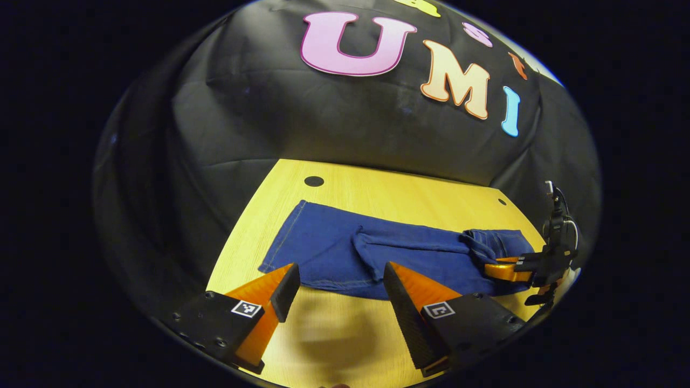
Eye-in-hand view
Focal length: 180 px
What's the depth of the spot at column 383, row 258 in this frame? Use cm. 27.0
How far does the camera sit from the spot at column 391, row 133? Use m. 0.484
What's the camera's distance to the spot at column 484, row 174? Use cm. 60.0
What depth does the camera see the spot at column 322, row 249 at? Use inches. 10.8
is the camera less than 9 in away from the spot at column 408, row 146 No.
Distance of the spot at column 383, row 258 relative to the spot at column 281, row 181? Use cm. 33.6
